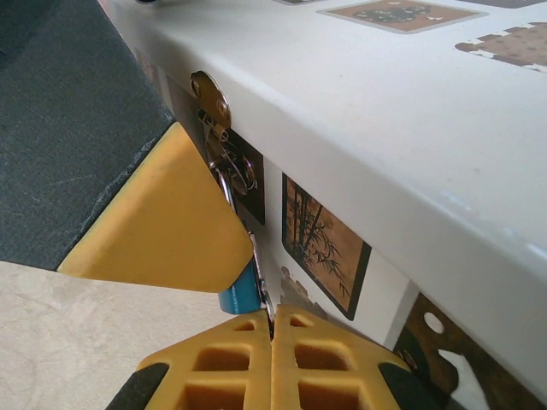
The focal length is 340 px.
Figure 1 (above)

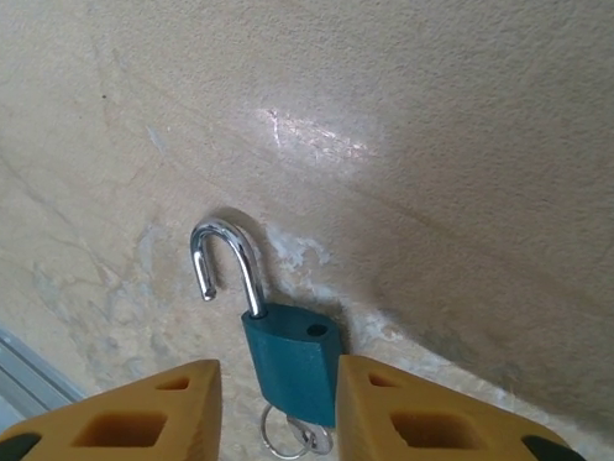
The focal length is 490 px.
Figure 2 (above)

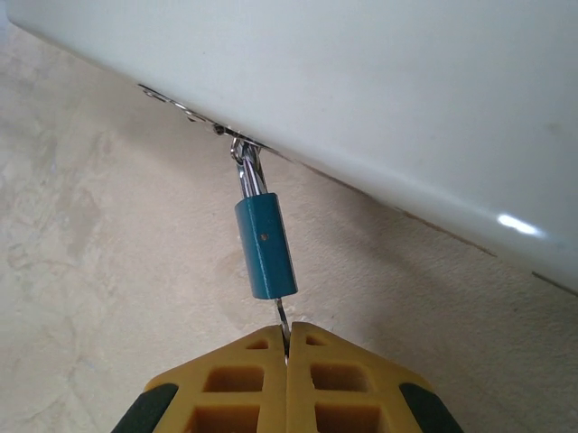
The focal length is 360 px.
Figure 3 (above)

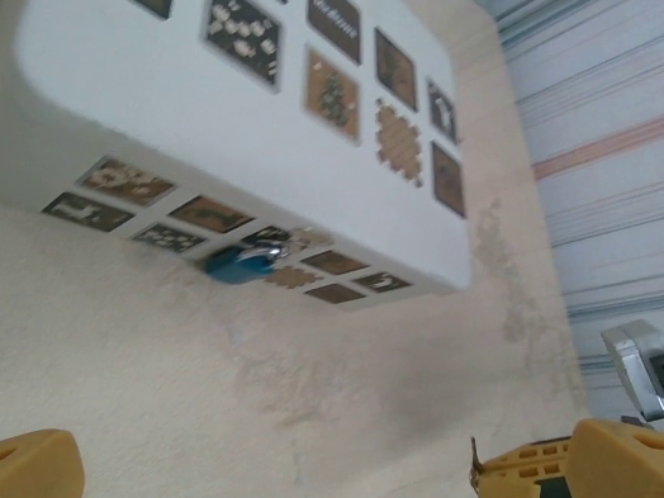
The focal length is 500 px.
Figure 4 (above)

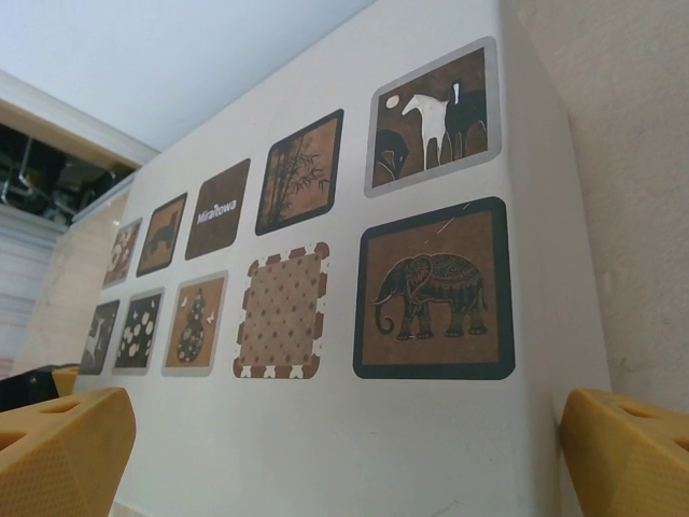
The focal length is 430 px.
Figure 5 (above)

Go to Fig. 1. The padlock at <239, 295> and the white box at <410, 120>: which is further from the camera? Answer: the padlock
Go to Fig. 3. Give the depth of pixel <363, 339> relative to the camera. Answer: ~11.2 centimetres
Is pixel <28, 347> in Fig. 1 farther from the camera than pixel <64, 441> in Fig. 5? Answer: yes
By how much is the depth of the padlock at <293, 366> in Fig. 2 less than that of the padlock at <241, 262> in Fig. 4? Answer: 11.7 centimetres
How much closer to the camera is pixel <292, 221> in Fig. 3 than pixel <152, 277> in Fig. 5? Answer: 7.6 centimetres
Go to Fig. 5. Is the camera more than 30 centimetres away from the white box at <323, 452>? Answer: no
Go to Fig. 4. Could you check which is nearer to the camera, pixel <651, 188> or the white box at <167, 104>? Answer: the white box at <167, 104>
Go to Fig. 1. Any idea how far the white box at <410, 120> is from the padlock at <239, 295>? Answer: ~5.9 centimetres
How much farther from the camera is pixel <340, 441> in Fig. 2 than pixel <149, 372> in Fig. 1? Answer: 3.4 centimetres
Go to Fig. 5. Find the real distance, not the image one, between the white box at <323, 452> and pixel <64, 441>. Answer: ~5.7 centimetres
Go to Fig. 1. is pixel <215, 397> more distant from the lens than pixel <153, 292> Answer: no
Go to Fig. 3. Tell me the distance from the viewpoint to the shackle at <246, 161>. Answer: ~8.5 centimetres
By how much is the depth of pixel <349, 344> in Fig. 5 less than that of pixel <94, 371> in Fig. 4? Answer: 8.7 centimetres
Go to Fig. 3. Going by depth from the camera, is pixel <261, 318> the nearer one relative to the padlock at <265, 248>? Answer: no
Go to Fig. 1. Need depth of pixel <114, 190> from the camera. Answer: ~6.0 centimetres
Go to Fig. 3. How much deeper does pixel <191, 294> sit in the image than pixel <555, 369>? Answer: ~7.6 centimetres
